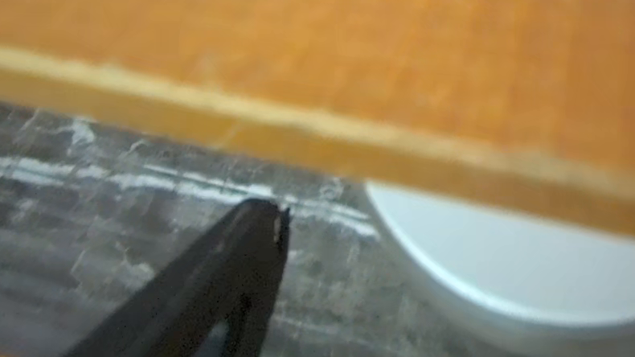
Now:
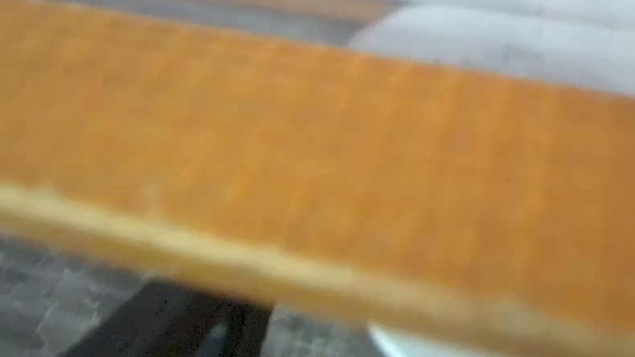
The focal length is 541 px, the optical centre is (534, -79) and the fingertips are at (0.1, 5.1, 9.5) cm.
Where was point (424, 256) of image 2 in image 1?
[459, 116]
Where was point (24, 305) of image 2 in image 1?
[58, 249]
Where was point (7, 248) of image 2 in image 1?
[40, 195]
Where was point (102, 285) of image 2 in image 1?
[132, 230]
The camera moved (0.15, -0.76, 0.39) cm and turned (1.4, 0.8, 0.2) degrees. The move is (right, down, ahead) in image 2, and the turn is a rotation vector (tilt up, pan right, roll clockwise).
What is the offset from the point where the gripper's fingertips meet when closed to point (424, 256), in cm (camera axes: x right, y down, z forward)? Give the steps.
Match in image 1: (459, 116)
Lens distortion: small
Without the rotation = (459, 116) rotated by (-1.4, -0.8, -0.2) degrees = (451, 132)
Parallax in y = 132 − 256 = -124 px
Pixels from centre = 132 − (-79) = 211 px
Depth = (focal length × move down − pixels from centre × move ahead) ÷ parallax = (541 × (-0.76) − 211 × 0.39) ÷ (-124) = (-411.16 − 82.29) ÷ (-124) = -493.45 ÷ (-124) = 4.0 cm
Right of the camera ≈ -0.8 cm
Down from the camera ≈ 2.3 cm
Offset = (right, down, depth) − fingertips = (-0.8, 2.3, 4.0) − (0.1, 5.1, 9.5) = (-0.9, -2.8, -5.5) cm
Between the fingers? no
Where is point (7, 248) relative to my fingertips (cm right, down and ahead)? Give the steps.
Match in image 1: (40, 195)
Lens distortion: small, but non-square pixels can throw off triangulation
Depth by eye ≈ 19.5 cm
Right of the camera ≈ -19.1 cm
Down from the camera ≈ 11.0 cm
Offset = (right, down, depth) − fingertips = (-19.1, 11.0, 19.5) − (0.1, 5.1, 9.5) = (-19.2, 5.9, 10.0) cm
Between the fingers? no
